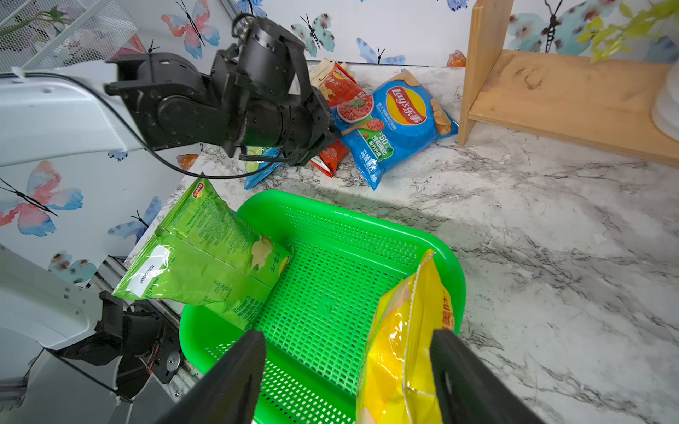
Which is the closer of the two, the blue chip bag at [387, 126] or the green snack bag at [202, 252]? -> The nearer one is the green snack bag.
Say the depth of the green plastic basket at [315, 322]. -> Close to 39.1 cm.
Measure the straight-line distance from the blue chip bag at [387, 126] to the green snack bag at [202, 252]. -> About 34.4 cm.
